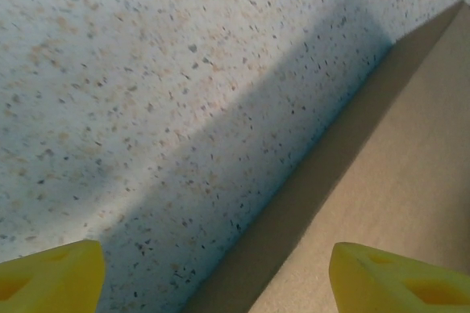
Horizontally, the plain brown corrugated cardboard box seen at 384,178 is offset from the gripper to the right.
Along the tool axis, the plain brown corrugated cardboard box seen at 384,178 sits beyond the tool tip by 0.047 m.
